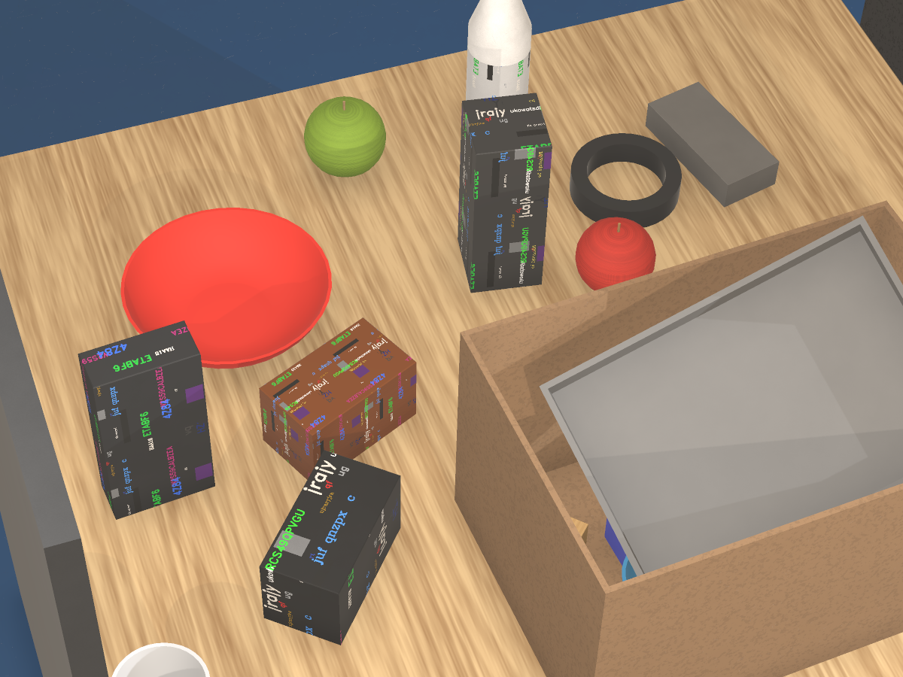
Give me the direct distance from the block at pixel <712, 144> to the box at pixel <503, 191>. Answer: About 0.28 metres.
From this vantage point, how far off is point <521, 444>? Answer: About 1.57 metres.
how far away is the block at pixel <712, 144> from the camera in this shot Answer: About 2.04 metres.
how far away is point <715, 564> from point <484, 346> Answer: About 0.26 metres.
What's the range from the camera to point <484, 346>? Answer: About 1.65 metres.
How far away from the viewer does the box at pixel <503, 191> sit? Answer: About 1.86 metres.
